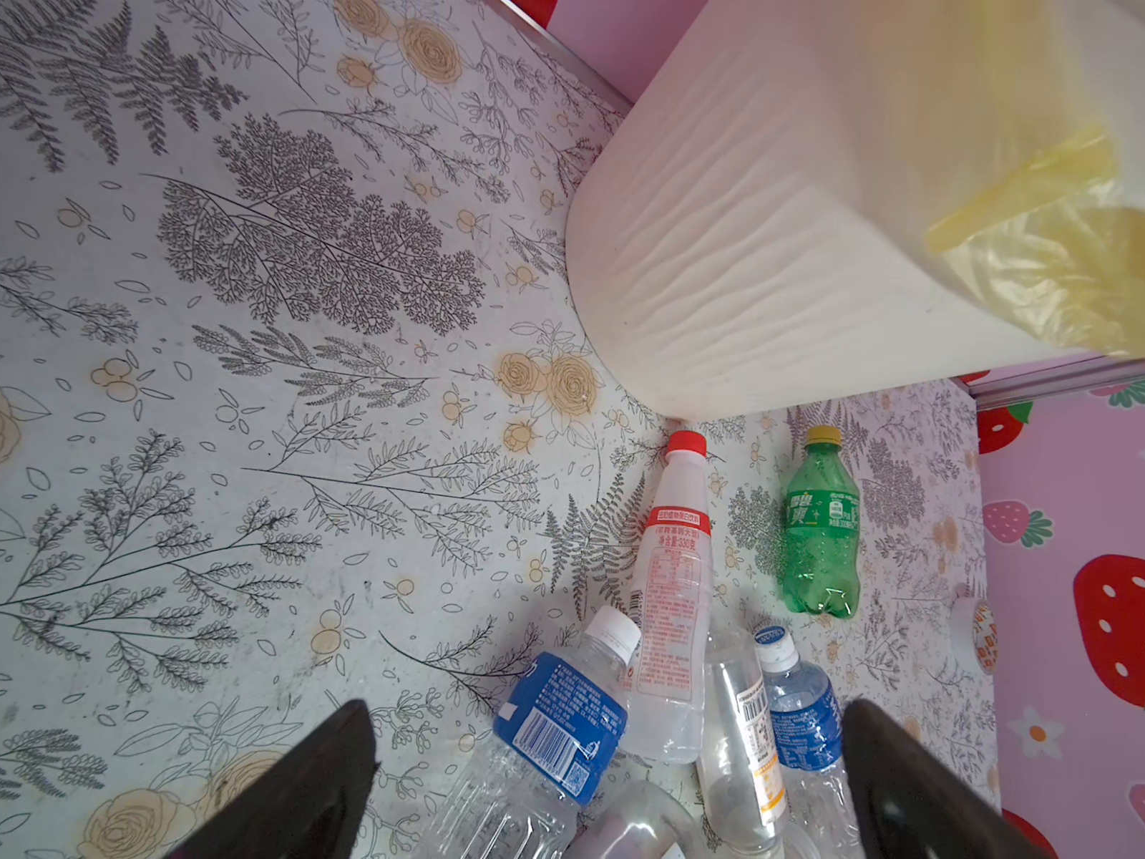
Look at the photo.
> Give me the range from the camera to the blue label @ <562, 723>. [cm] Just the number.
24.6
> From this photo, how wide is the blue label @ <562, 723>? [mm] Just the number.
62
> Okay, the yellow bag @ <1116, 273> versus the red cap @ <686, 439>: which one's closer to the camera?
yellow bag
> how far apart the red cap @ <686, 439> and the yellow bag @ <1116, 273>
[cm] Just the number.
24.2
